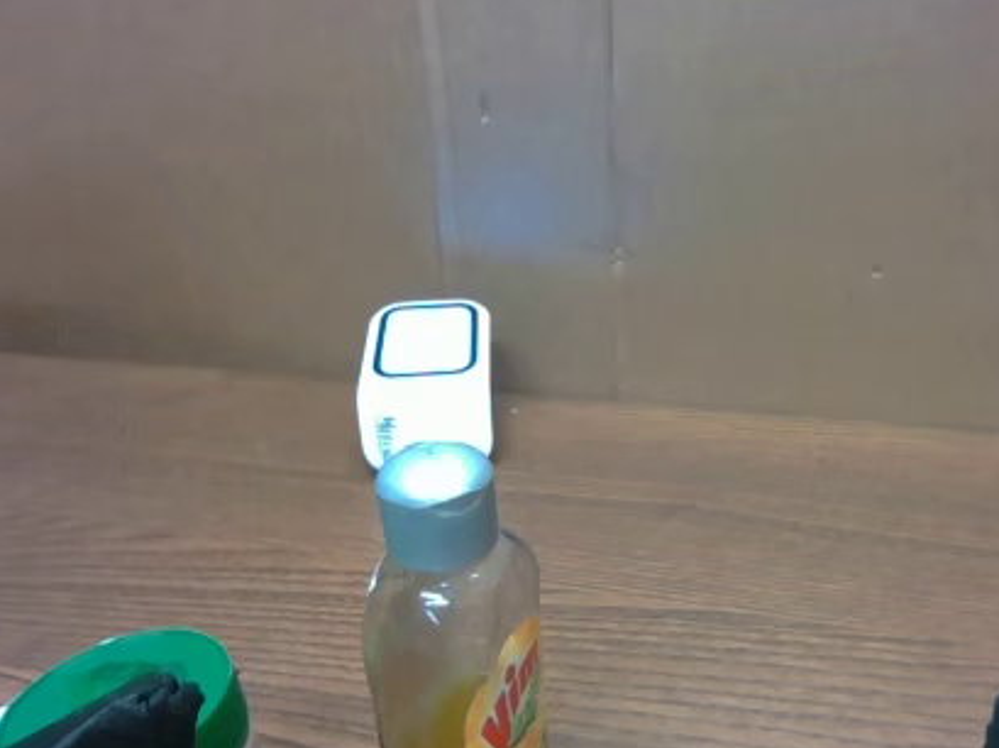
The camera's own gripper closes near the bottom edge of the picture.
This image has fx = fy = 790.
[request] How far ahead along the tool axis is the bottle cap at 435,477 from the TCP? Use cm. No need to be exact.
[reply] 11
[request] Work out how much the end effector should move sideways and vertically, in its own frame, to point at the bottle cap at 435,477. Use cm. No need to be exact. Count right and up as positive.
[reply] [-5, -3]
